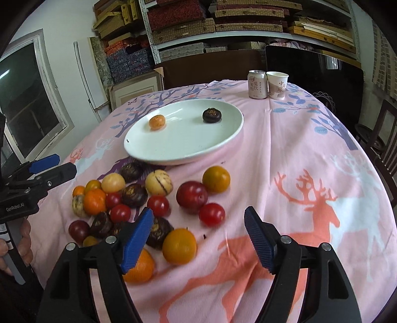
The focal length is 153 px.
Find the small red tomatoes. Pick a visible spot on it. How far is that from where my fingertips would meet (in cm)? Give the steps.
Where the fingertips would meet: pixel (201, 211), depth ≈ 12.9 cm
Small red tomatoes: pixel (212, 214), depth ≈ 16.3 cm
Ahead = object depth - fingertip depth = 16.3 - 12.9 = 3.4 cm
Right of the fingertips ≈ 1.3 cm
Down from the fingertips ≈ 1.3 cm
Straight-line distance = sqrt(ahead^2 + right^2 + down^2) = sqrt(3.4^2 + 1.3^2 + 1.3^2) = 3.9 cm
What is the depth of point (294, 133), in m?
0.260
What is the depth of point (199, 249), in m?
0.152
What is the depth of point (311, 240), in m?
0.123
